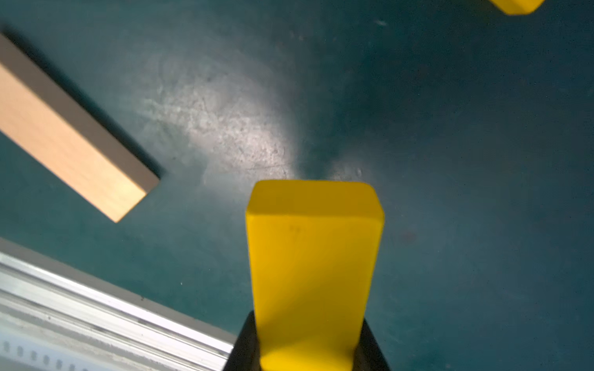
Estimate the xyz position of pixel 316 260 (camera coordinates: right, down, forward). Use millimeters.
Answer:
(4, 16, 61)

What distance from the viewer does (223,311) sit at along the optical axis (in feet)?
0.619

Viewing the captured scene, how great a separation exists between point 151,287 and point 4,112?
120mm

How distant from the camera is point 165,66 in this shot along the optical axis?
11.8 cm

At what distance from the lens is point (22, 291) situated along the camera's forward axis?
0.191 metres

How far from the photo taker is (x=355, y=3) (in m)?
0.105

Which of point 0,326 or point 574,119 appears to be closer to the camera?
point 574,119

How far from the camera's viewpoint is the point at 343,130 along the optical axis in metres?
0.127

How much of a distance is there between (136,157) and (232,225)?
61 mm

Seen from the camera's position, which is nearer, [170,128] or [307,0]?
[307,0]

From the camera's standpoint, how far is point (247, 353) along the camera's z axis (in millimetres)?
73

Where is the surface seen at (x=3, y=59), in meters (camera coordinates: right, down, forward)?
(-0.125, -0.050, 0.110)

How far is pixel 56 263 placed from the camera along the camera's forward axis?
179 mm

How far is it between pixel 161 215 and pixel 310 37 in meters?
0.121

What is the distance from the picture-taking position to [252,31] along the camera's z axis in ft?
0.365

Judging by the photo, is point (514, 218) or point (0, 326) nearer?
point (514, 218)

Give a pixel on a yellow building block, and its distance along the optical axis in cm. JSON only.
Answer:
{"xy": [313, 270], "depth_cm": 6.2}

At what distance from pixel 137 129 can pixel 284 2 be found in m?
0.090
